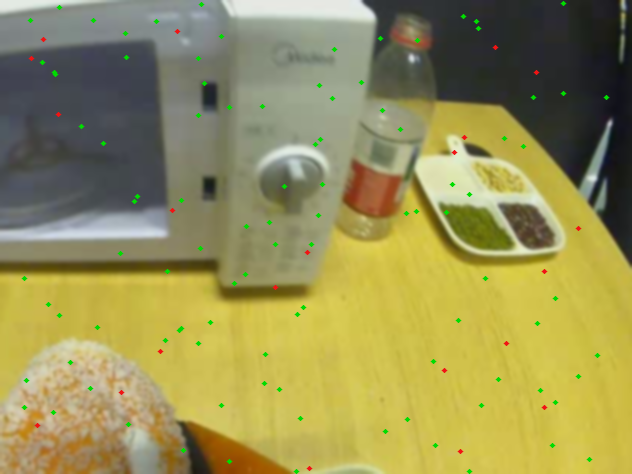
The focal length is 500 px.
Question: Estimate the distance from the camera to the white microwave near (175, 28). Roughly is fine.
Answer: 9 inches

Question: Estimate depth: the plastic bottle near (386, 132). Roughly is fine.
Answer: 15 inches

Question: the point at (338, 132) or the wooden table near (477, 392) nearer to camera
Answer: The point at (338, 132)

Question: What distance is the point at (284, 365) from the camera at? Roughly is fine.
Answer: 14 inches

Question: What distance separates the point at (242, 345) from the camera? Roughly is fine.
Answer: 14 inches

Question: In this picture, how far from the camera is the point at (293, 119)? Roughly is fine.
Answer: 10 inches

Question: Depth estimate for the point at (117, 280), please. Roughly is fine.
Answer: 14 inches

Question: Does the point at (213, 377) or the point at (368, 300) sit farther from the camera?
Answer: The point at (368, 300)

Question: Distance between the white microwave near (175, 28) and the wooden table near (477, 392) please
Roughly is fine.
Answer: 14 inches

